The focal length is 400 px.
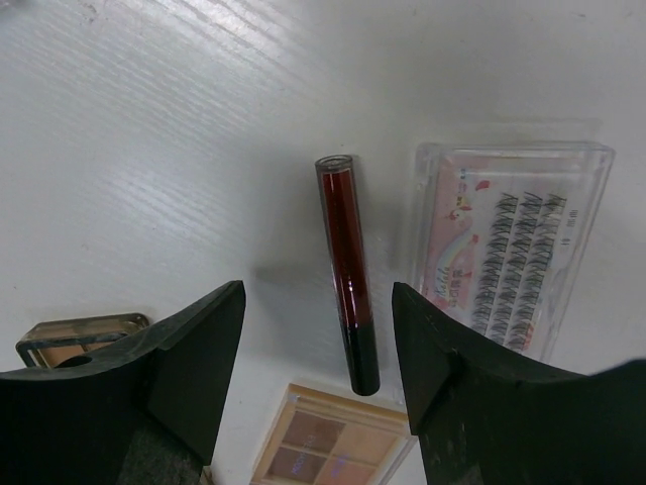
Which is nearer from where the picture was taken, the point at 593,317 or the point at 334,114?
the point at 334,114

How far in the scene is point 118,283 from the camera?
15.9 cm

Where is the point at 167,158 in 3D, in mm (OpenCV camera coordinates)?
(-57, -28, 136)

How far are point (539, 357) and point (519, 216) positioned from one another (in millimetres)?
73

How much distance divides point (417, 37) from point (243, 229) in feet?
0.287

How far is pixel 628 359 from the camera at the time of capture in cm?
18.0

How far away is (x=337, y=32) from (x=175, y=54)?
5.1 cm

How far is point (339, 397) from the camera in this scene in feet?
0.615

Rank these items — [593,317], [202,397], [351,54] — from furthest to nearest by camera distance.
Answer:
1. [593,317]
2. [351,54]
3. [202,397]

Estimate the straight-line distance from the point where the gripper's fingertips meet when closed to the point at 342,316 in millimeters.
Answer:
18

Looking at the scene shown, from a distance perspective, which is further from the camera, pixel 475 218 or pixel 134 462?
pixel 475 218

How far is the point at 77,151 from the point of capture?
0.135m

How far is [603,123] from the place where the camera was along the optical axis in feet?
0.433

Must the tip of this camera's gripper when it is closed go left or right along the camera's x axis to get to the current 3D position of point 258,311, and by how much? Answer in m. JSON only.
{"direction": "left", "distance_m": 0.025}

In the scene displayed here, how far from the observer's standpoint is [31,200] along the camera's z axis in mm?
143

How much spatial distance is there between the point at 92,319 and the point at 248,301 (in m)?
0.067

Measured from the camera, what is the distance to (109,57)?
122mm

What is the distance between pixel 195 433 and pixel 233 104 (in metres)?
0.097

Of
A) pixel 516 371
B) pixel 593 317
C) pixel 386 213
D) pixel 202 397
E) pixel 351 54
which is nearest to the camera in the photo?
pixel 516 371

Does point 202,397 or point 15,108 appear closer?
point 202,397

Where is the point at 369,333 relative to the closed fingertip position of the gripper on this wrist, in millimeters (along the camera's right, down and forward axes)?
(21, 19, 12)

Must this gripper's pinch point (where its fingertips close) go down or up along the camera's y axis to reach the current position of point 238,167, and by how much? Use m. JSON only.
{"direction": "up", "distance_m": 0.044}

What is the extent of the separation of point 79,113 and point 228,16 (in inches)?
2.34

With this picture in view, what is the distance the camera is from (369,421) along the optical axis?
19.1 cm

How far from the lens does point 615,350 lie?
17.7 centimetres

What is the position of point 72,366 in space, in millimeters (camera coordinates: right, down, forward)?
(-47, 23, 70)

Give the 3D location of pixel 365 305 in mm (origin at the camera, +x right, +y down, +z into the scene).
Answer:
(13, 26, 155)
